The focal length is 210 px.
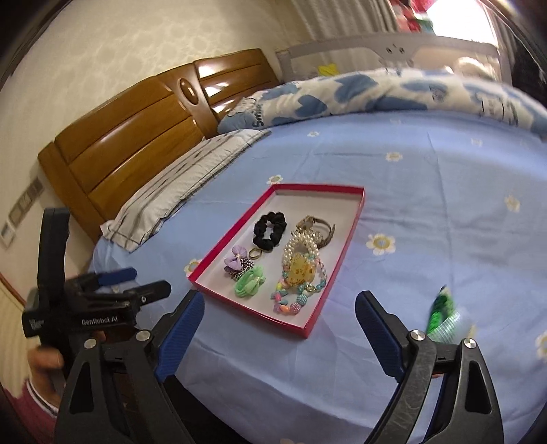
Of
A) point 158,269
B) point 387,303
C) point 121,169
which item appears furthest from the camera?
point 121,169

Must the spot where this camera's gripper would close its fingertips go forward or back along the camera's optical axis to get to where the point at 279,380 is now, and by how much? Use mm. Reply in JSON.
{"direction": "forward", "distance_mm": 60}

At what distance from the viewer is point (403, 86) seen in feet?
1.966

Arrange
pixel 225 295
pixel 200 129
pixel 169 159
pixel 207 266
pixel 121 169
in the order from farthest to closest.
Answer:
1. pixel 200 129
2. pixel 169 159
3. pixel 121 169
4. pixel 207 266
5. pixel 225 295

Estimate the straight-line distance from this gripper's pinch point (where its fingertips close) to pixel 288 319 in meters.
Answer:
0.139

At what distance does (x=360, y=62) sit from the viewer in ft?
3.702

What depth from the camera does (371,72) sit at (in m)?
0.721

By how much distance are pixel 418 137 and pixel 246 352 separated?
70.2cm

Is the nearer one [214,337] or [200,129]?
[214,337]

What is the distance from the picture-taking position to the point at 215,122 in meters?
1.118

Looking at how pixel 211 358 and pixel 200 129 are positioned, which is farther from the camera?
pixel 200 129

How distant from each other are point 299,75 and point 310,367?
1.954m

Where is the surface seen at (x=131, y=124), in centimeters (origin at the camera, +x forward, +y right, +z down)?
(73.8, -71.3, -53.8)

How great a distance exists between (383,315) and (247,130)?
0.935 meters

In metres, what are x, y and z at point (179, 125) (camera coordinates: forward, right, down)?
(0.943, -0.531, -0.592)

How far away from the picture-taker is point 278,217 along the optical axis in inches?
15.05

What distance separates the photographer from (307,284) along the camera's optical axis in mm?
270

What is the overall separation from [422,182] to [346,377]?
15.37 inches

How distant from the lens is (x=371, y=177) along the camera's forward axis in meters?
0.424

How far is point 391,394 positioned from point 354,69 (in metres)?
1.864

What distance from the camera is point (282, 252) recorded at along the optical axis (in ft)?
1.126

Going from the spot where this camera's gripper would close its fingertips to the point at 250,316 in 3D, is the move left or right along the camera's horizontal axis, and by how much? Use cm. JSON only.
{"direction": "left", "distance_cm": 3.8}

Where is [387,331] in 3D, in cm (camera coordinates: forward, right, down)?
(7.4, 4.6, 4.1)

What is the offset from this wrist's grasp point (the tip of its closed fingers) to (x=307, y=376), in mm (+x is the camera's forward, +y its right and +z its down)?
(56, 30, 115)

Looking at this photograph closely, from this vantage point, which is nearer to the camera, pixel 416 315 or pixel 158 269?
pixel 416 315

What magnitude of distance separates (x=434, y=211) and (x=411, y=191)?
7.3 centimetres

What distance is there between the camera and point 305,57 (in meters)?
1.283
